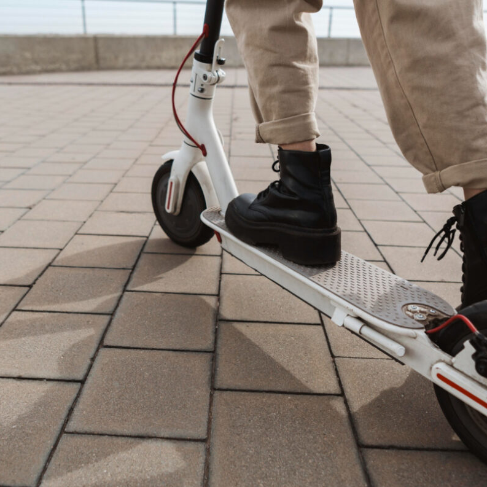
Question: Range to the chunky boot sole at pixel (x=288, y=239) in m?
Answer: 1.229 meters

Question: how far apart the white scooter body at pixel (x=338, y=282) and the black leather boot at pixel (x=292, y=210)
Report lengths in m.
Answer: 0.150 meters

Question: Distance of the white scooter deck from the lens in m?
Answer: 1.181 meters

